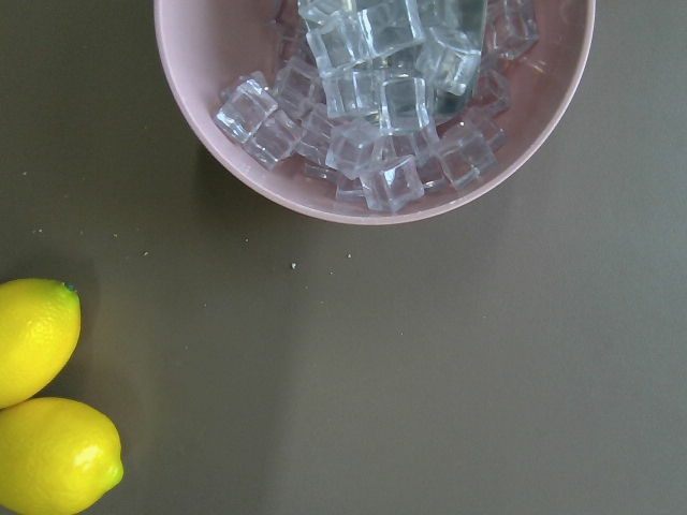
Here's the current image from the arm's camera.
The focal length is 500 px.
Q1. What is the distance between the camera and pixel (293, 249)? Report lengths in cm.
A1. 32.8 centimetres

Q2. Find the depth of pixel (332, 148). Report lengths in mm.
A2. 251 millimetres

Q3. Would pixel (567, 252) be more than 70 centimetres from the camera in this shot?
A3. No

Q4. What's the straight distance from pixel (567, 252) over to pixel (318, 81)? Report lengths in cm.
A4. 19.1 centimetres

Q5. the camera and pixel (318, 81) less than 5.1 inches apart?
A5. No

